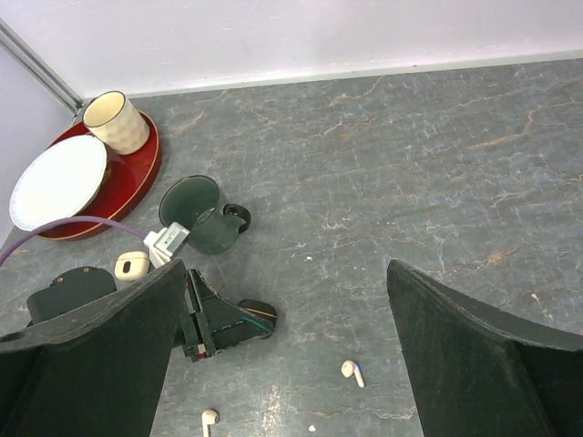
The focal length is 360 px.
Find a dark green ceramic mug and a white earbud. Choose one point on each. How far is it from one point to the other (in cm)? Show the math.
Dark green ceramic mug: pixel (195, 204), depth ≈ 53.0 cm
White earbud: pixel (349, 369), depth ≈ 39.9 cm
Offset in the image plane ≈ 28.2 cm
Depth offset = 53.0 - 39.9 = 13.1 cm
Straight-line distance = √(offset in the image plane² + depth offset²) = √(28.2² + 13.1²) = 31.1 cm
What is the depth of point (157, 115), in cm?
73.2
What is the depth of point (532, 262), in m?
0.411
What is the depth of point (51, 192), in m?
0.669
